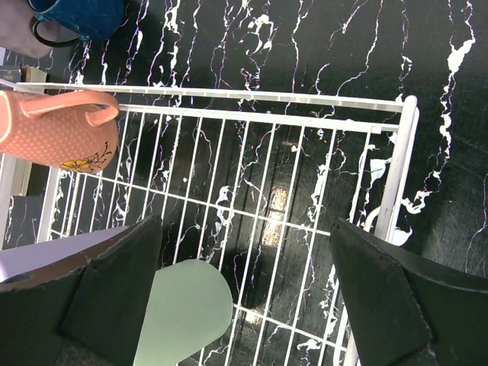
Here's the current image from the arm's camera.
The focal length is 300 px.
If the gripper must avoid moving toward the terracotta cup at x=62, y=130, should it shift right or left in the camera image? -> right
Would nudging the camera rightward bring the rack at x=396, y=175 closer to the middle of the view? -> yes
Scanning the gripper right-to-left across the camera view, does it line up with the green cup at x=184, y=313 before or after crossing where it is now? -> after
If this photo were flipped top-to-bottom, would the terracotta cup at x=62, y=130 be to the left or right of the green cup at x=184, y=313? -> left
